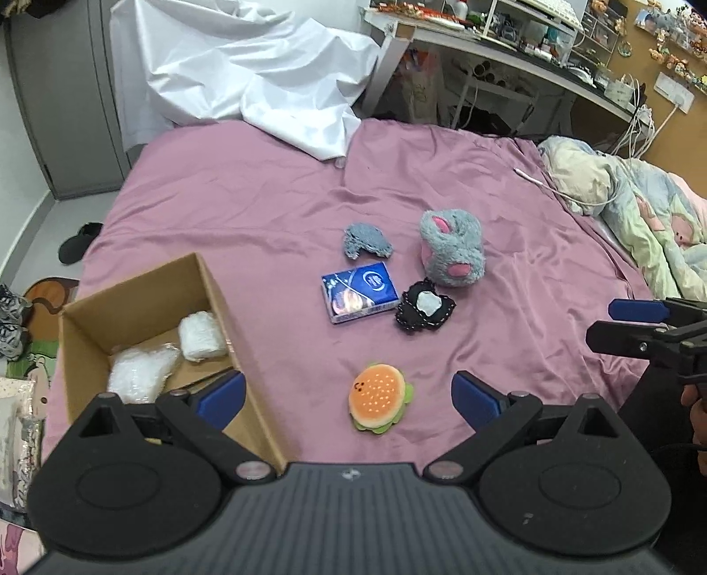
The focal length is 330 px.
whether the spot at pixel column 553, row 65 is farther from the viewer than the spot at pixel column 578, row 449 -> Yes
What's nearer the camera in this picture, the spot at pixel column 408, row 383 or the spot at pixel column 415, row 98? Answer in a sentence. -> Of the spot at pixel column 408, row 383 and the spot at pixel column 415, row 98, the camera is closer to the spot at pixel column 408, row 383.
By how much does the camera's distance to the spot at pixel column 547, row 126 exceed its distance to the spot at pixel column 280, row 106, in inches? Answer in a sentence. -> Compared with the spot at pixel column 280, row 106, the spot at pixel column 547, row 126 is farther from the lens by 20.4 in.
